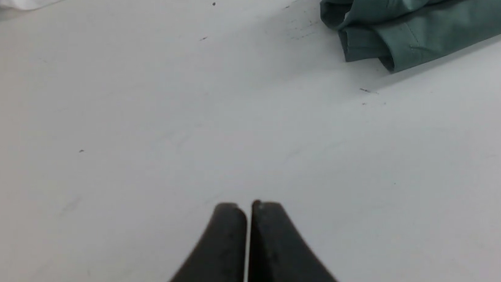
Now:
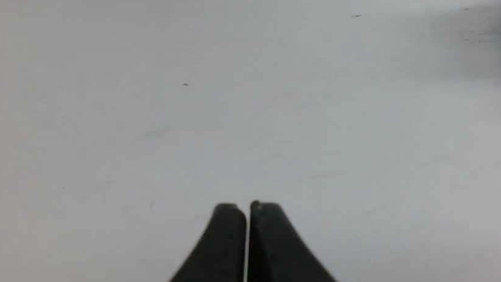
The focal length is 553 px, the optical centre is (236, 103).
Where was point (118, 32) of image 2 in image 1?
[2, 115]
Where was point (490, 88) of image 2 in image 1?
[317, 78]
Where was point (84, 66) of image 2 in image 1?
out of view
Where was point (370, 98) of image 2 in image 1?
[231, 116]
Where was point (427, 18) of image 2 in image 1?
[259, 24]
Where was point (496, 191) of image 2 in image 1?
[336, 168]
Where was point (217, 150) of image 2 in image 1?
[123, 204]
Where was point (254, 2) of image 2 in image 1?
[114, 47]
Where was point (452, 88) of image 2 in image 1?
[290, 87]
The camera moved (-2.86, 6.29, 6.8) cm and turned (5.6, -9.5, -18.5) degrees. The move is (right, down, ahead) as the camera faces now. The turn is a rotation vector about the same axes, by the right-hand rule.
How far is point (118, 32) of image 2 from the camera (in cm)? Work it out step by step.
Same point in image 1: (2, 115)
Lens distortion: small
Without the rotation = (2, 115) rotated by (-5.6, 9.5, 18.5) degrees = (102, 109)
Disparity in y = 109 − 32 = 77 px
Pixels from centre = 109 − 103 = 6 px
Depth = (focal length × move down − pixels from centre × move ahead) / disparity = (553 × 6.29 − 6 × 6.8) / 77 = (3478.37 − 40.8) / 77 = 3437.57 / 77 = 44.6 cm
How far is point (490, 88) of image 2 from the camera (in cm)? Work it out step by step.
Same point in image 1: (317, 78)
Lens distortion: small
Without the rotation = (317, 78) rotated by (-5.6, 9.5, 18.5) degrees = (408, 175)
Disparity in y = 175 − 88 = 87 px
Pixels from centre = 175 − 103 = 72 px
Depth = (focal length × move down − pixels from centre × move ahead) / disparity = (553 × 6.29 − 72 × 6.8) / 87 = (3478.37 − 489.6) / 87 = 2988.77 / 87 = 34.4 cm
